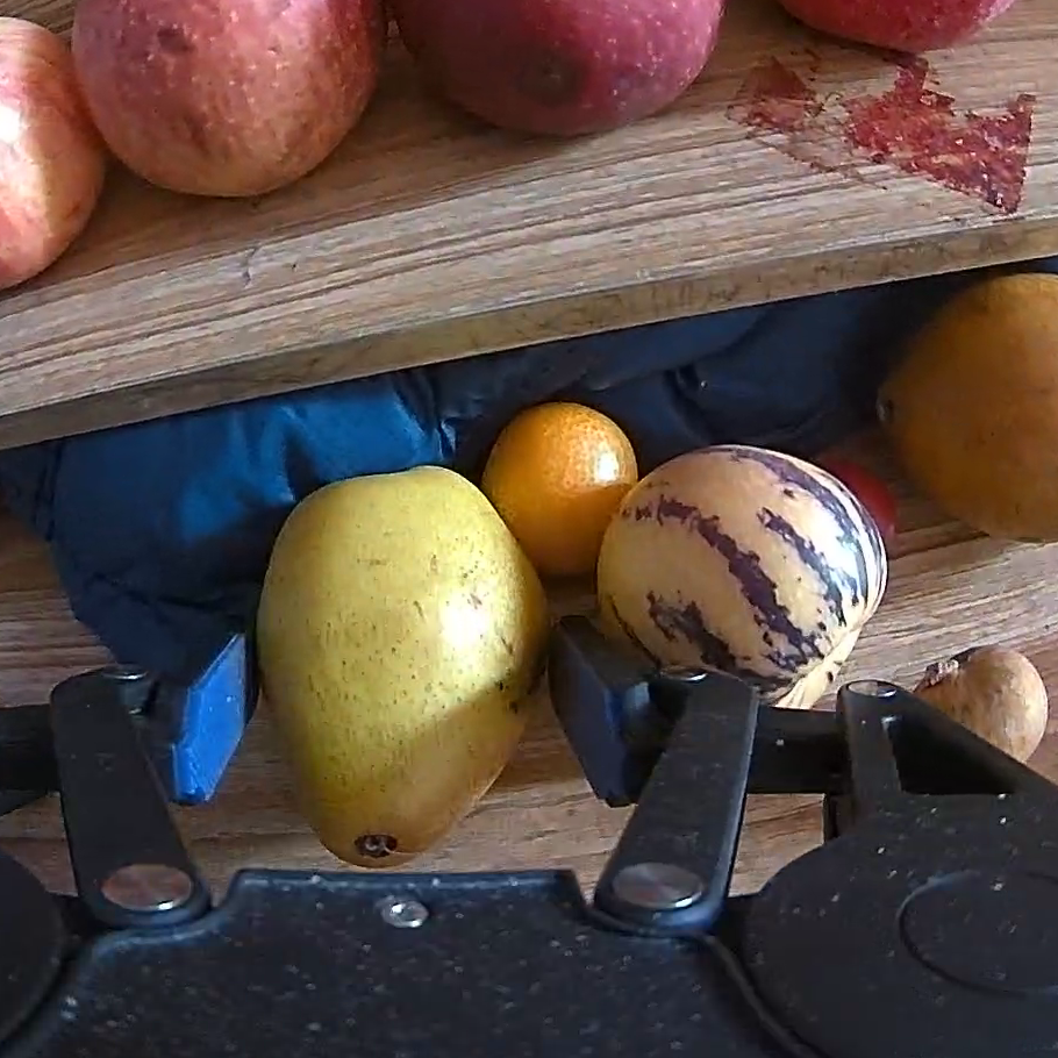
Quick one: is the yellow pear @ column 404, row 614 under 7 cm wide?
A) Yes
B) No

A) Yes

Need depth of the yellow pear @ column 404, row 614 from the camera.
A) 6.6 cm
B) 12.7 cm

B) 12.7 cm

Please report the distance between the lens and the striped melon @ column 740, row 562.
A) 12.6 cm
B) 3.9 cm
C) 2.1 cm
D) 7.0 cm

A) 12.6 cm

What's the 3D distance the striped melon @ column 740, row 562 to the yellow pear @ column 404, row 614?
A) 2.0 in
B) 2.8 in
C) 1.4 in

A) 2.0 in

